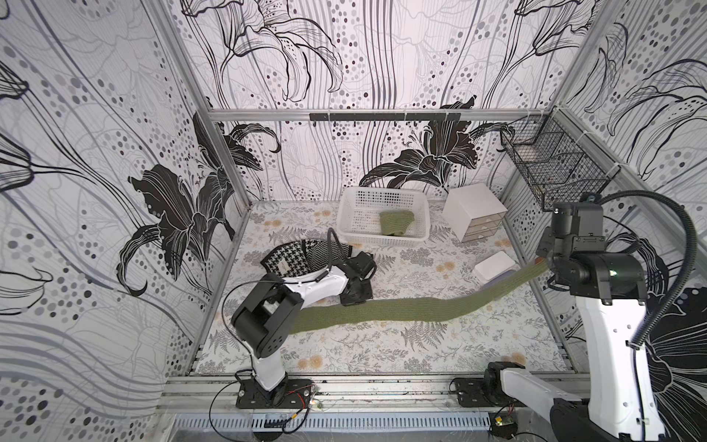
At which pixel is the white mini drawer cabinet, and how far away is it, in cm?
(472, 211), 101.0 cm
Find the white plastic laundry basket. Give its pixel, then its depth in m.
(366, 215), 1.178 m
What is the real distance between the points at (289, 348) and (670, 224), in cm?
98.8
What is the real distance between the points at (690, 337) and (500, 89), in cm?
79.7
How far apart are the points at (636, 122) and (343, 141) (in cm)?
84.6
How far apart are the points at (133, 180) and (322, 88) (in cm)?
58.9
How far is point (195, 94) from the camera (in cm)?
85.6
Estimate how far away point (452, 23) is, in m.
0.753
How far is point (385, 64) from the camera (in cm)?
83.2
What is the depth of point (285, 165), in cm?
111.8
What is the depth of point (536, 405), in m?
0.523
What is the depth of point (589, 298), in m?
0.389
